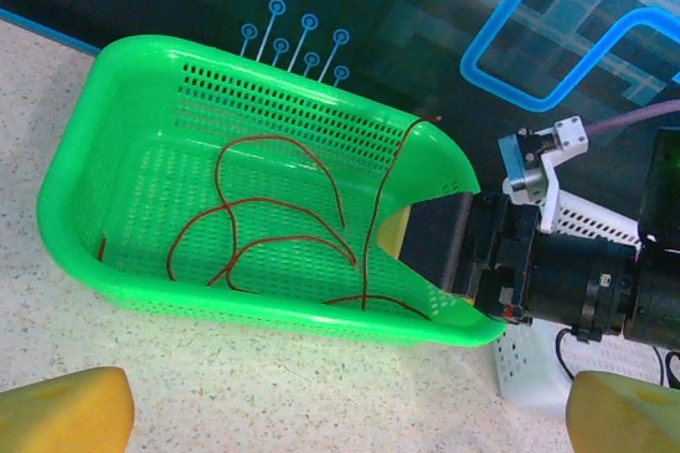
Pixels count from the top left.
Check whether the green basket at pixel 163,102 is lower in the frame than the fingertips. no
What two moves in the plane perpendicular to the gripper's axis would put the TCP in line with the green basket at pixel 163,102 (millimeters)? left 179, down 37
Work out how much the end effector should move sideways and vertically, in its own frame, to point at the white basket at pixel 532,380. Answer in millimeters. right 160, down 239
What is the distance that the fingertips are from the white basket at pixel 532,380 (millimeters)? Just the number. 376
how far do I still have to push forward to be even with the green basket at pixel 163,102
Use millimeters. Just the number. 391
